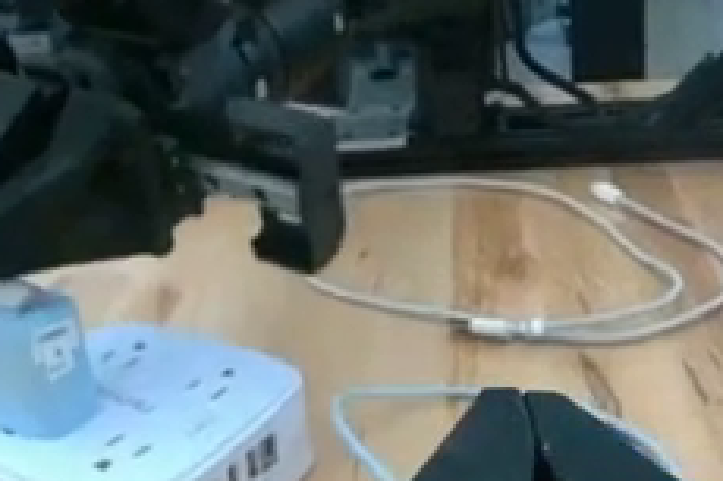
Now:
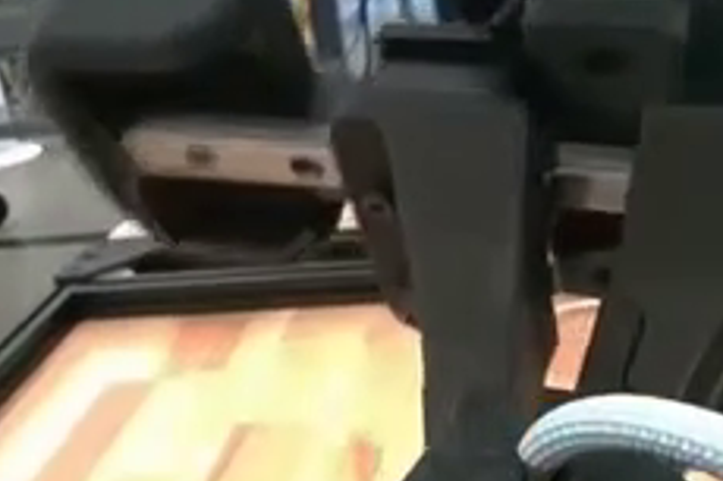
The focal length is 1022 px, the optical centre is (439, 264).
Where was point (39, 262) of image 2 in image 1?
out of view
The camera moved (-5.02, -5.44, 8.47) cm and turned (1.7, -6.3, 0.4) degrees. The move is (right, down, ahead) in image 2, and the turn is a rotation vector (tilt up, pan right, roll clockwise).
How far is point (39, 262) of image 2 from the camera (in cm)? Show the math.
Same point in image 1: out of view, so can't triangulate
Depth ≈ 285.3 cm
